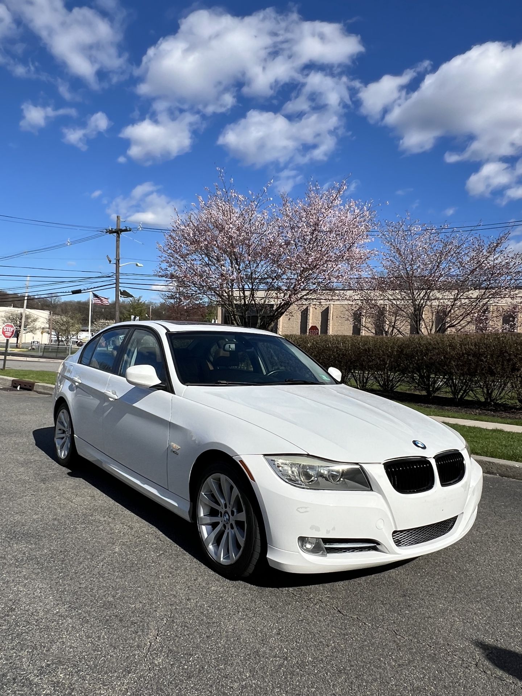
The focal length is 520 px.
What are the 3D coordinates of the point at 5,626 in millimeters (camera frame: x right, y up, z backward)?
(-1264, -1381, -2602)

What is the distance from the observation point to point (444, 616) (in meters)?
2.88

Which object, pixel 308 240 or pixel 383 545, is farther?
pixel 308 240

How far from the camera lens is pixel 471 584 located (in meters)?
3.31

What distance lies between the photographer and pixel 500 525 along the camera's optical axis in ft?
14.8

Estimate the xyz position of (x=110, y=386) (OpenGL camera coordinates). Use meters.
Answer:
(-1.35, -0.34, -4.68)

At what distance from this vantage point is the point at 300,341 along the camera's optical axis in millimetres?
16000

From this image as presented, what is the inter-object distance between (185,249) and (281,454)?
17.4 metres

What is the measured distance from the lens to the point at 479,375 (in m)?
11.7

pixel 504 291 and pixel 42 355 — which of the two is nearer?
pixel 504 291

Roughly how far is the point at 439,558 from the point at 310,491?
4.86 ft

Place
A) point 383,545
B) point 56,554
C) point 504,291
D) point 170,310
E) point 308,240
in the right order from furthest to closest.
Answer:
1. point 170,310
2. point 504,291
3. point 308,240
4. point 56,554
5. point 383,545

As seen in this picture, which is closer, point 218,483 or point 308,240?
point 218,483

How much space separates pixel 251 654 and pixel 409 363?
11.1 m

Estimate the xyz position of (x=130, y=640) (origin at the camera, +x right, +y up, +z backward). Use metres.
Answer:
(-0.63, -1.40, -2.51)

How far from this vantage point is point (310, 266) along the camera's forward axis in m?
18.8

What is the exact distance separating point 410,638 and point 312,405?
4.88 feet

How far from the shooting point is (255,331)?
16.7 feet

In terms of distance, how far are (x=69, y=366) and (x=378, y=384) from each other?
9788 millimetres

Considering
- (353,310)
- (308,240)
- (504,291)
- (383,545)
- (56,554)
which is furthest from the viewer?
(353,310)

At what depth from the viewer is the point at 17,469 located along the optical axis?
5.59 metres

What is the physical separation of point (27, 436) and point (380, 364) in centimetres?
884

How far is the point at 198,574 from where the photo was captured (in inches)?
128
